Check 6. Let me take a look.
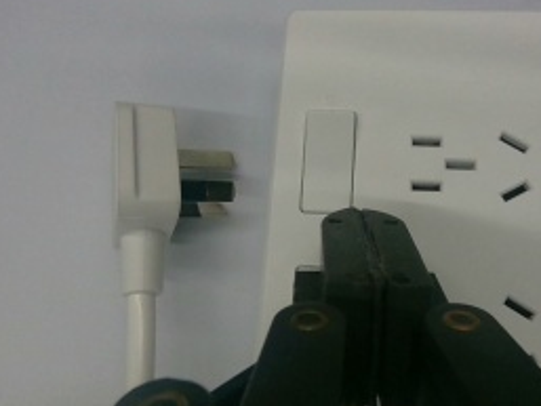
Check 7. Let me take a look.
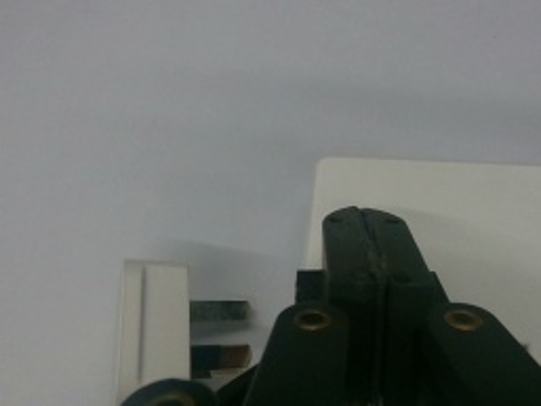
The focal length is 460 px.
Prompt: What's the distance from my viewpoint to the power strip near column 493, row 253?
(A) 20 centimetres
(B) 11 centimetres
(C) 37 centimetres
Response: B

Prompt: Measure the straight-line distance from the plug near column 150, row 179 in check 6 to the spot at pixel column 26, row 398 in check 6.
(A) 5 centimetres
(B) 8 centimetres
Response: B

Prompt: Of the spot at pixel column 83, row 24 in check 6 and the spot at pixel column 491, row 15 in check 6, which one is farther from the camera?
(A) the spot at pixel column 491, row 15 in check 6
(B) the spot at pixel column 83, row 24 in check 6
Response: B

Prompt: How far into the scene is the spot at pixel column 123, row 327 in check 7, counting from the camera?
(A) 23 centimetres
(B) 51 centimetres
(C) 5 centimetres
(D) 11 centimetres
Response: D

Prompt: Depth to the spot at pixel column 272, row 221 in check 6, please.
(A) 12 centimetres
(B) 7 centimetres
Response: A

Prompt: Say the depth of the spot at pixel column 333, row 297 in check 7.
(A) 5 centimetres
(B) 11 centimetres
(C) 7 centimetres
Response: C

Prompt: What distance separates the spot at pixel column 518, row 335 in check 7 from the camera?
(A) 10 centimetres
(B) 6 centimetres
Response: A

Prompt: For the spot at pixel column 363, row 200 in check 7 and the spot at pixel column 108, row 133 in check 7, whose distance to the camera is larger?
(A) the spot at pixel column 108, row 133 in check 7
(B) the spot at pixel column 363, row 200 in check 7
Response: A

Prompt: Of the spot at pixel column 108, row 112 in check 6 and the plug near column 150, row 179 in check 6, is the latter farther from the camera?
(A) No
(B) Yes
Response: A

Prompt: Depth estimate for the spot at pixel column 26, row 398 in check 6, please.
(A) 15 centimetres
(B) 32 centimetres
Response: A

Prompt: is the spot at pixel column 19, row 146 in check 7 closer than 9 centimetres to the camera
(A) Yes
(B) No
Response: B

